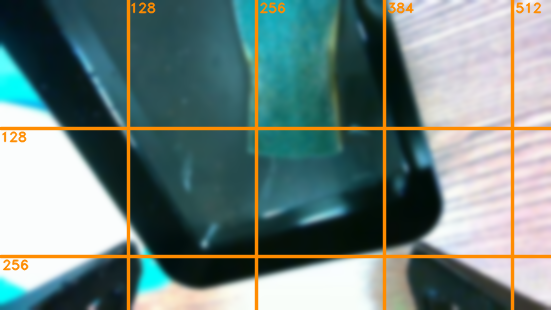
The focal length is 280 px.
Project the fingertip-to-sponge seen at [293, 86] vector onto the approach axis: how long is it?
7.4 cm forward.

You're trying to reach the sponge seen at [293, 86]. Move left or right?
Right, no doubt.

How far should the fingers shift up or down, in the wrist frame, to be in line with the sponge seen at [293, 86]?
Jog 4.3 cm up.

